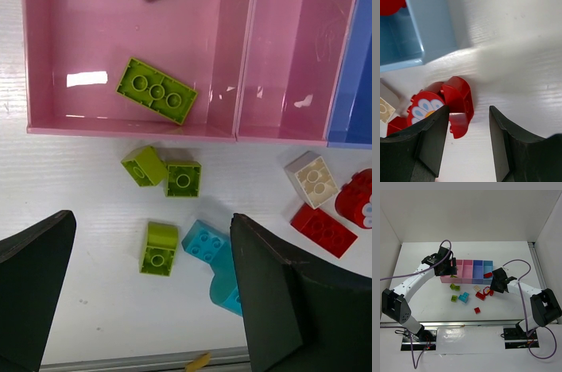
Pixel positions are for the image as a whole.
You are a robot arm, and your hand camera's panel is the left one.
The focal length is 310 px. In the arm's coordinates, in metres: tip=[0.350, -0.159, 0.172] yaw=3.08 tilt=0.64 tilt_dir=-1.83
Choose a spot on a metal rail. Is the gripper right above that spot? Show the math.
Metal rail: pixel (145, 360)
Spot straight below the gripper: (133, 164)
Gap right in the picture ~ 0.010 m
Gap up in the picture ~ -0.248 m
Picture right, in the arm's axes = (cos(yaw), sin(yaw)) = (cos(3.08), sin(3.08)) = (-0.998, 0.062)
Picture up, in the arm's axes = (-sin(yaw), cos(yaw)) = (-0.062, -0.998)
Move = gap right * picture right + gap up * picture up = 0.010 * (-0.998, 0.062) + (-0.248) * (-0.062, -0.998) = (0.005, 0.248) m
Goal = tip + move = (0.350, -0.159) + (0.005, 0.248) = (0.355, 0.089) m
Distance to move = sqrt(0.005**2 + 0.248**2) = 0.248 m
Lined up (within 0.02 m)? 0.248 >= 0.02, so no
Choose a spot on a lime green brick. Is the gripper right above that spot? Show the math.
Lime green brick: pixel (156, 90)
Spot straight below the gripper: (133, 164)
Gap right in the picture ~ 0.020 m
Gap up in the picture ~ 0.063 m
Picture right, in the arm's axes = (cos(yaw), sin(yaw)) = (cos(3.08), sin(3.08)) = (-0.998, 0.062)
Picture up, in the arm's axes = (-sin(yaw), cos(yaw)) = (-0.062, -0.998)
Move = gap right * picture right + gap up * picture up = 0.020 * (-0.998, 0.062) + 0.063 * (-0.062, -0.998) = (-0.024, -0.062) m
Goal = tip + move = (0.350, -0.159) + (-0.024, -0.062) = (0.326, -0.221) m
Distance to move = sqrt((-0.024)**2 + (-0.062)**2) = 0.066 m
Lined up (within 0.02 m)? 0.066 >= 0.02, so no
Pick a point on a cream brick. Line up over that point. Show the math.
Cream brick: pixel (310, 179)
Spot straight below the gripper: (133, 164)
Gap right in the picture ~ 0.175 m
Gap up in the picture ~ -0.019 m
Picture right, in the arm's axes = (cos(yaw), sin(yaw)) = (cos(3.08), sin(3.08)) = (-0.998, 0.062)
Picture up, in the arm's axes = (-sin(yaw), cos(yaw)) = (-0.062, -0.998)
Move = gap right * picture right + gap up * picture up = 0.175 * (-0.998, 0.062) + (-0.019) * (-0.062, -0.998) = (-0.173, 0.030) m
Goal = tip + move = (0.350, -0.159) + (-0.173, 0.030) = (0.177, -0.129) m
Distance to move = sqrt((-0.173)**2 + 0.030**2) = 0.176 m
Lined up before moving (within 0.02 m)? 0.176 >= 0.02, so no
